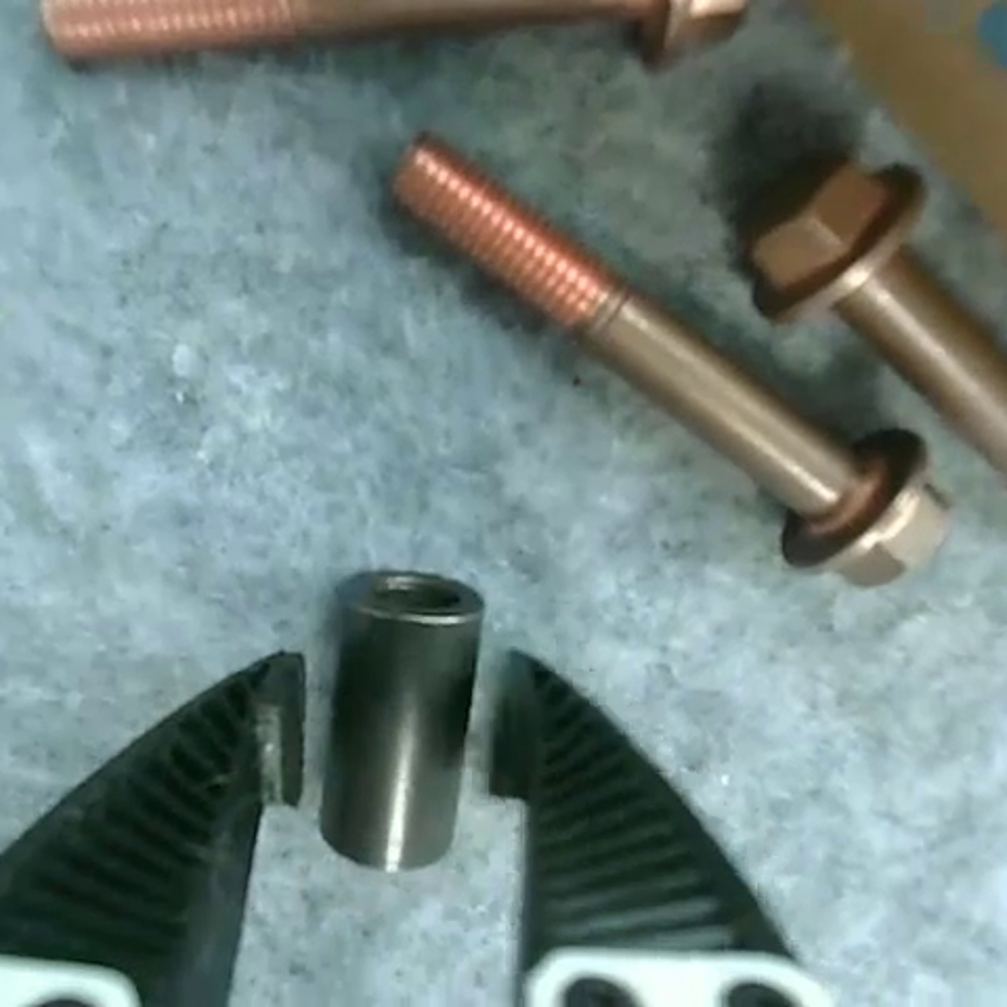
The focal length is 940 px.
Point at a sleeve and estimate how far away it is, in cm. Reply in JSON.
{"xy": [401, 743], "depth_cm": 11.2}
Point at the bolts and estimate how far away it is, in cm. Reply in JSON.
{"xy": [670, 401], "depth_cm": 11.0}
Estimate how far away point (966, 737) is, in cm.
12.9
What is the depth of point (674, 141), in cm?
11.0
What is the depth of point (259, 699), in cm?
11.0
